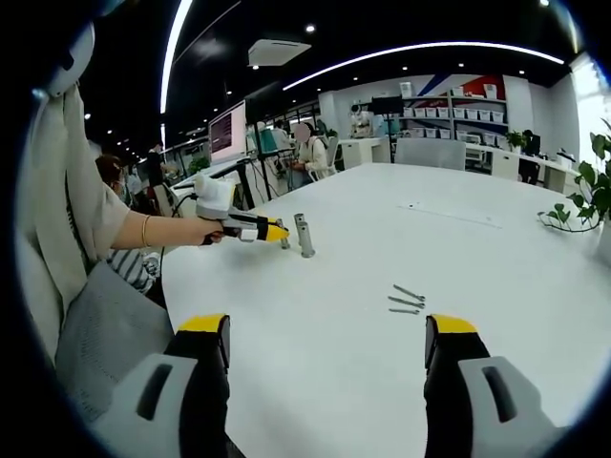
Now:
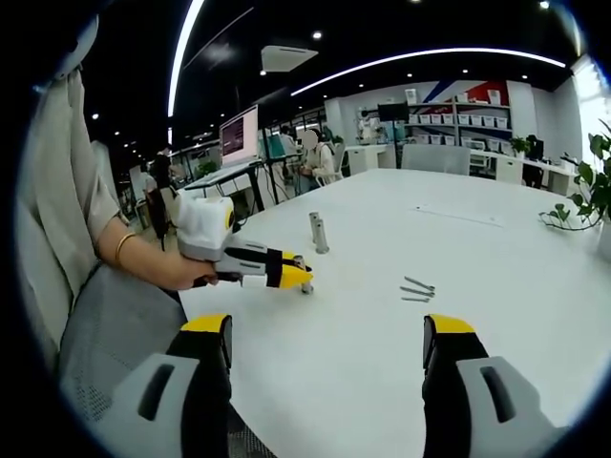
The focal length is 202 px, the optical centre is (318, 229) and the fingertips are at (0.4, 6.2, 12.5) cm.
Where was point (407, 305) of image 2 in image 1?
[395, 316]
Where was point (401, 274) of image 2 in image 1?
[390, 280]
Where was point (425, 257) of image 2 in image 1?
[416, 261]
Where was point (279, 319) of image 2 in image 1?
[269, 322]
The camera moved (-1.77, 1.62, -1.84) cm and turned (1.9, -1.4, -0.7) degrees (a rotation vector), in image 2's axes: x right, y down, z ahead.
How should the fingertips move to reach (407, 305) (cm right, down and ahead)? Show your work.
In image 1: (395, 316)
Lens distortion: large, but it mostly cancels out here
Corrected for the turn = (395, 316) rotated by (-1.9, 1.4, 0.7) degrees = (401, 326)
Disparity in y = 326 − 305 = 21 px
Pixels from centre = 326 − 229 = 97 px
Depth = (focal length × move down − pixels from centre × move ahead) / disparity = (202 × 1.62 − 97 × (-1.84)) / 21 = (327.24 − (-178.48)) / 21 = 505.72 / 21 = 24.1 cm
Right of the camera ≈ 12.1 cm
Down from the camera ≈ 10.2 cm
From the fingertips = (right, down, depth) − fingertips = (12.1, 10.2, 24.1) − (0.4, 6.2, 12.5) = (11.7, 4.0, 11.6) cm
Between the fingers? no
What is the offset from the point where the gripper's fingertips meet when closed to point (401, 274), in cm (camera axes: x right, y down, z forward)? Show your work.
In image 1: (390, 280)
Lens distortion: small
Corrected for the turn = (390, 280) rotated by (-1.9, 1.4, 0.7) degrees = (396, 289)
Disparity in y = 289 − 274 = 15 px
Pixels from centre = 289 − 229 = 60 px
Depth = (focal length × move down − pixels from centre × move ahead) / disparity = (202 × 1.62 − 60 × (-1.84)) / 15 = (327.24 − (-110.4)) / 15 = 437.64 / 15 = 29.2 cm
Right of the camera ≈ 12.9 cm
Down from the camera ≈ 7.0 cm
From the fingertips = (right, down, depth) − fingertips = (12.9, 7.0, 29.2) − (0.4, 6.2, 12.5) = (12.5, 0.8, 16.7) cm
Between the fingers? no
